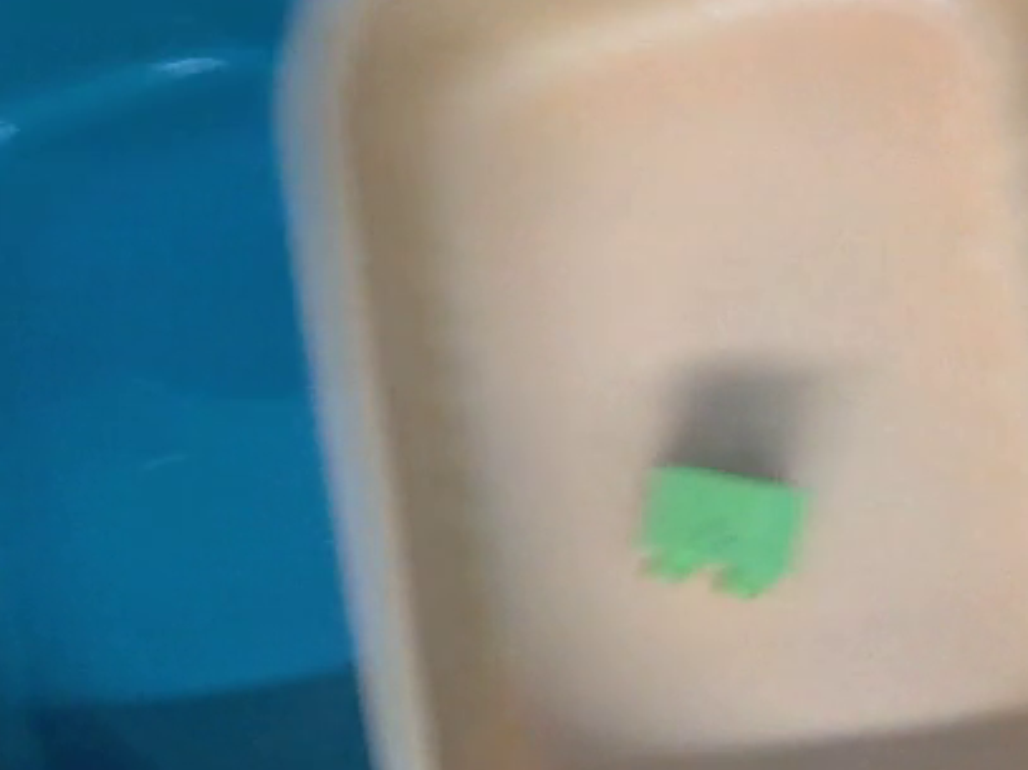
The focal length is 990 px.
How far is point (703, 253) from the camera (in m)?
0.240
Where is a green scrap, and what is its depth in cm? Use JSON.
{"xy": [721, 521], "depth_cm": 21.0}
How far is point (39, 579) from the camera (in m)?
0.292
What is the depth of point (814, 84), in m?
0.232
